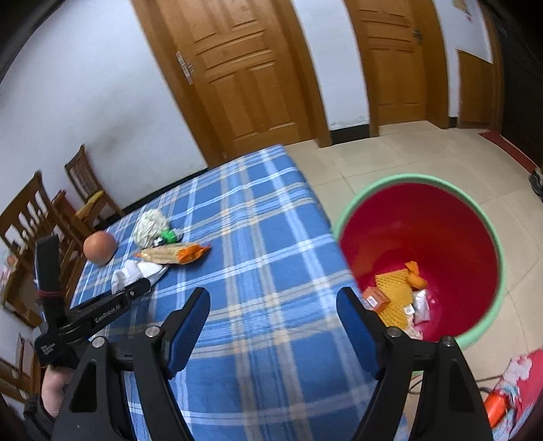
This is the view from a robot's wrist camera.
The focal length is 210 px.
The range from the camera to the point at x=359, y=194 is 27 centimeters.
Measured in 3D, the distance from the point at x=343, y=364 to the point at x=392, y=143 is 169 centimeters.
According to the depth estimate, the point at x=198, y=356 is 16 centimeters from the camera.
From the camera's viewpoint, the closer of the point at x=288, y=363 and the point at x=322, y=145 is the point at x=288, y=363.
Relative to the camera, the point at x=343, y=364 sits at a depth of 13 centimeters.
